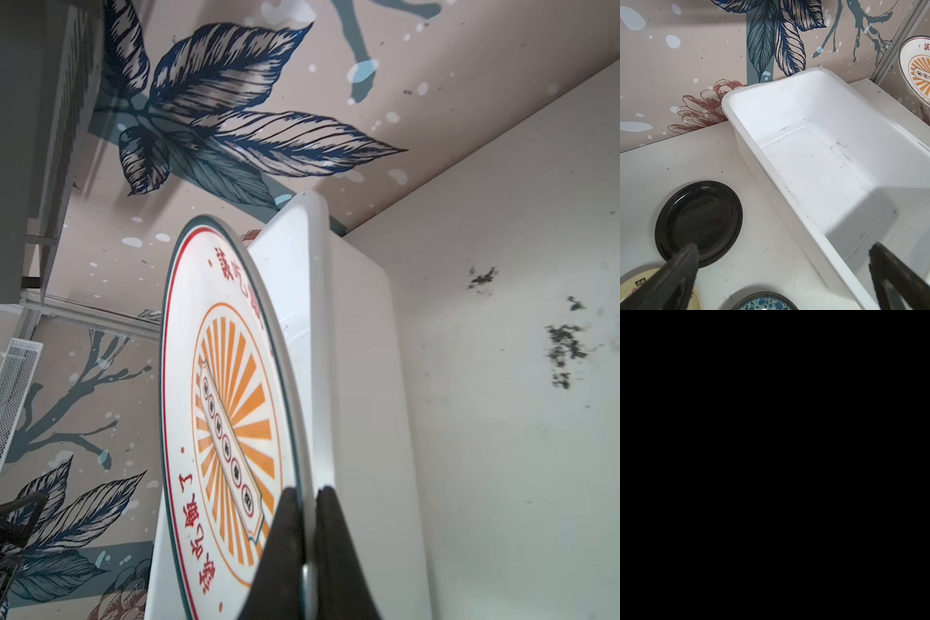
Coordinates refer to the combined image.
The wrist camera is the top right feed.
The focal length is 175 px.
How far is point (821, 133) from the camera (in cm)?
53.4
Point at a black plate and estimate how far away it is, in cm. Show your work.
Pixel: (699, 222)
Opposite edges: (659, 214), (739, 231)
Size in pixels = √((739 − 659)² + (231 − 214)²) = 82 px
Physical size ≈ 14.9 cm
Distance = focal length × physical size ÷ size in pixels = 175 × 14.9 ÷ 82 = 31.8 cm
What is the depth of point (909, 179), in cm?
39.4
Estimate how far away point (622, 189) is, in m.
0.352
